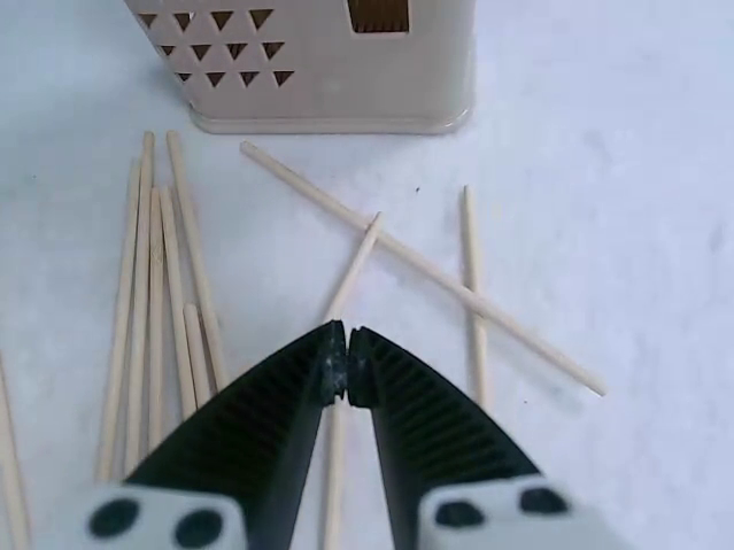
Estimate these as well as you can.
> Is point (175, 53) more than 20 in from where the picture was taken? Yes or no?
no
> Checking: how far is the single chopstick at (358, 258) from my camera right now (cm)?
23.1
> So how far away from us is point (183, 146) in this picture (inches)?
10.9
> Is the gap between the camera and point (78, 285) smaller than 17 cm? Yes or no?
no
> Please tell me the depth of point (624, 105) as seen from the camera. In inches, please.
9.7
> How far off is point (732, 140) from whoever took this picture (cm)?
23.1
